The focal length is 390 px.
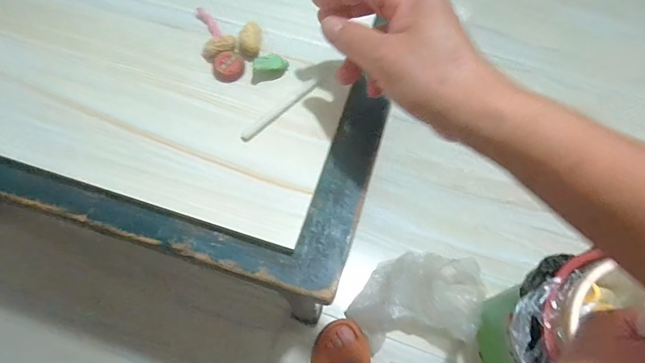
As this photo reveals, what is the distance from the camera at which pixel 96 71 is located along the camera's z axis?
1.049 feet

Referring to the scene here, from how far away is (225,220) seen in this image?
0.271 metres

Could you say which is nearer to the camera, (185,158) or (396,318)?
(185,158)

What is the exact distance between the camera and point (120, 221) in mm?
277

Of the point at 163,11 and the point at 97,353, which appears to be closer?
the point at 163,11

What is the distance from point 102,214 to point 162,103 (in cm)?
9.8

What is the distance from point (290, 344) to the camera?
2.516 feet

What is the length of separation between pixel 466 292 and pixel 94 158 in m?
0.712

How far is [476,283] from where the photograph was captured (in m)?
0.787

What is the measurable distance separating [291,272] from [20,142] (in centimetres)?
22.6

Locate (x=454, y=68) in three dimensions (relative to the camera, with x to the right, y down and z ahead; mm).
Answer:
(69, -59, 203)

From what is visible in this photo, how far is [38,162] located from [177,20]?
0.161m

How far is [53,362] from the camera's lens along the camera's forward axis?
0.732 metres

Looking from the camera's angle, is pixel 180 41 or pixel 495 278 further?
pixel 495 278

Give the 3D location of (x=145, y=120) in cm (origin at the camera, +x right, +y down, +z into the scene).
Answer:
(-14.0, -4.8, 30.4)

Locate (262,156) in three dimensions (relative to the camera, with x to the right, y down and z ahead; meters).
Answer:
(-0.045, -0.018, 0.290)

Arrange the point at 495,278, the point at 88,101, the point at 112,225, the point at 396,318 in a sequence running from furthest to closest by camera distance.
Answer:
the point at 495,278 → the point at 396,318 → the point at 88,101 → the point at 112,225

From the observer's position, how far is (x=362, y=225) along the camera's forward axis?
0.867m

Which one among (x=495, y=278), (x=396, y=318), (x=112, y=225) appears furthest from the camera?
(x=495, y=278)

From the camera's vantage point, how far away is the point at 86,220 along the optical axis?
0.278m

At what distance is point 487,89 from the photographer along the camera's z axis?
0.201m

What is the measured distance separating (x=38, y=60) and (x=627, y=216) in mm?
421

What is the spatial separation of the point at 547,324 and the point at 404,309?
0.232 m
